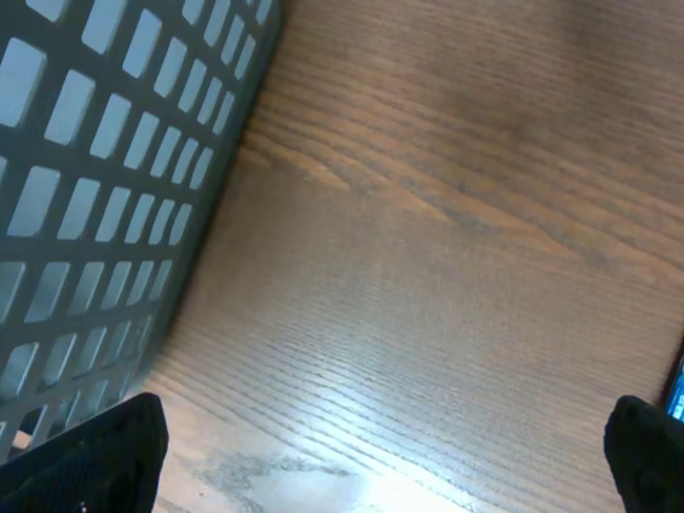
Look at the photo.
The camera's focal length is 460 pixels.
The surface at <217, 101> — depth? Answer in cm. No need to be exact. Leave out the unit.
Answer: 28
Distance of the surface at <4, 338> from camera < 8 cm? Reply YES or NO.
Answer: NO
In terms of distance to the camera, which is greater: the surface at <650, 460> or the surface at <683, 208>?
Answer: surface at <683, 208>
At what distance from the camera does the surface at <270, 431> appear? Answer in cm. No need to be exact. Leave out the unit.
Answer: 33
What is the distance between the surface at <217, 101> and the surface at <683, 208>, measured point to point? Answer in cm. No need to be exact. Leave out the unit.
Answer: 30
Tell me the distance from the viewpoint to the surface at <348, 228>. Answer in cm. No need to be exact. Leave out the unit.
Answer: 32
How far does the surface at <270, 431> sit from the surface at <348, 228>? Answer in cm. No need to be exact. Leave out the unit.
Answer: 15
